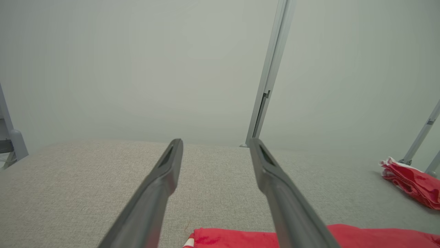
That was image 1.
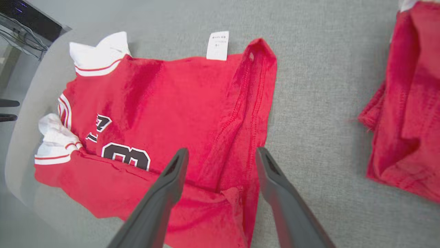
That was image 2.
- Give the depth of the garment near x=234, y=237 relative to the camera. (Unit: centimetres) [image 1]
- 21.3 centimeters
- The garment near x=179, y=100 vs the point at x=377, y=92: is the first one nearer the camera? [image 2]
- no
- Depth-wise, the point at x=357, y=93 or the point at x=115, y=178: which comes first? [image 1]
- the point at x=115, y=178
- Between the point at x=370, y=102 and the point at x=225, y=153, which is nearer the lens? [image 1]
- the point at x=225, y=153
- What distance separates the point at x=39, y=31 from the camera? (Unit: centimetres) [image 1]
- 50.4 centimeters
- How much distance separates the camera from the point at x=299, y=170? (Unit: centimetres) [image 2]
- 15.0 centimeters
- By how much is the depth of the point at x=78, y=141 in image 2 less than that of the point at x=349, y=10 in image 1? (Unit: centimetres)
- 37.3 centimeters
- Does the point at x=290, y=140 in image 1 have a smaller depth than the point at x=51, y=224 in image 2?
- no
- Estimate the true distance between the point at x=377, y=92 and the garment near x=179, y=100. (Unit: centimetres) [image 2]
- 19.6 centimeters
